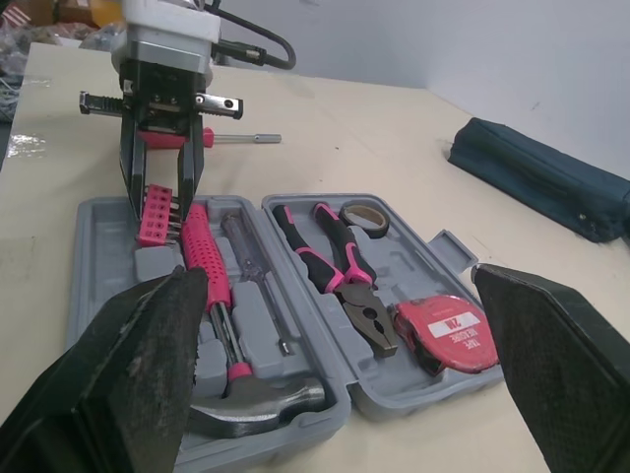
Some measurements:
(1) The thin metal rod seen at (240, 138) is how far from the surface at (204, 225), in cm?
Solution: 21 cm
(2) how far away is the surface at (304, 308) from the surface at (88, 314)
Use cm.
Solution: 12 cm
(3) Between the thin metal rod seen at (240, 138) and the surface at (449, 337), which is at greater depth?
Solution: the thin metal rod seen at (240, 138)
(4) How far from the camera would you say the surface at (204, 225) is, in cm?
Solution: 27 cm
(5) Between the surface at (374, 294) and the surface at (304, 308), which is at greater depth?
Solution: the surface at (374, 294)
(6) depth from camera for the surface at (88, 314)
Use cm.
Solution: 20 cm
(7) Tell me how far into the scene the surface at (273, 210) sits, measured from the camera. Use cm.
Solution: 33 cm
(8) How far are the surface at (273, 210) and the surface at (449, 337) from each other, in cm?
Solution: 17 cm
